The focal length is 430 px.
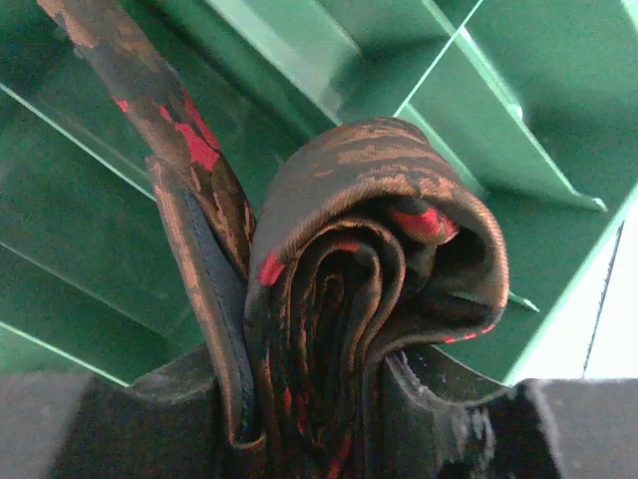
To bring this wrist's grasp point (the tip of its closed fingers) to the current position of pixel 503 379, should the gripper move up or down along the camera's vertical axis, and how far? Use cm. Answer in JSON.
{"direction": "down", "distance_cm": 4.4}

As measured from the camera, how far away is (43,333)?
161 millimetres

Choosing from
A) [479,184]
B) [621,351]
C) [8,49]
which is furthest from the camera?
[621,351]

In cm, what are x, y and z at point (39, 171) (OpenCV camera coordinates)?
(-12.0, -2.9, 18.4)

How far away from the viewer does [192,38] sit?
0.607 ft

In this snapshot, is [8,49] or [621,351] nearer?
[8,49]

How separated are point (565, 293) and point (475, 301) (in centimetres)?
14.1

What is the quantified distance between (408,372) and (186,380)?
3.8 cm

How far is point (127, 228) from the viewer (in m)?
0.202

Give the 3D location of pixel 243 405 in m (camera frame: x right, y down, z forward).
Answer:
(-0.013, 0.029, 0.075)

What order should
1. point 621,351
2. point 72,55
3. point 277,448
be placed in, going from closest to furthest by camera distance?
1. point 277,448
2. point 72,55
3. point 621,351

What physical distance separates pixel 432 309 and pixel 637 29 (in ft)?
0.590

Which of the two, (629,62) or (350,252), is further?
(629,62)

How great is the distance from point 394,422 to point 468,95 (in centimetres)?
17.1

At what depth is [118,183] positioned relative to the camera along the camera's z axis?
0.197 m

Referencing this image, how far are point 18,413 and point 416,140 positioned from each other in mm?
85

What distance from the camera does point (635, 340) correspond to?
31.3cm

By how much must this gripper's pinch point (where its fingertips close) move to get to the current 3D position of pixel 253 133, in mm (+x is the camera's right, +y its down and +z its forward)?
(-31, -72, 64)

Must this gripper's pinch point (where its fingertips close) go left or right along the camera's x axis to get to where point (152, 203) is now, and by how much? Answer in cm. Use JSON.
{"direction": "left", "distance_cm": 7.9}

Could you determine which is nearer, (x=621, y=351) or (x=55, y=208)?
(x=55, y=208)

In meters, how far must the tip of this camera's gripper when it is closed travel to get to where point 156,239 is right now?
0.099

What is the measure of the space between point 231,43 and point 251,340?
12.8 cm

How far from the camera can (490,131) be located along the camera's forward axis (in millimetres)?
211

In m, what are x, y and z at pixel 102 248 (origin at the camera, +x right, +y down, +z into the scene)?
(-0.101, 0.004, 0.200)

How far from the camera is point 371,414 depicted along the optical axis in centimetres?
8.5

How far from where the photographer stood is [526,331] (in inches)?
7.88

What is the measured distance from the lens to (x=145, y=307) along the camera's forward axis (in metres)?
0.211
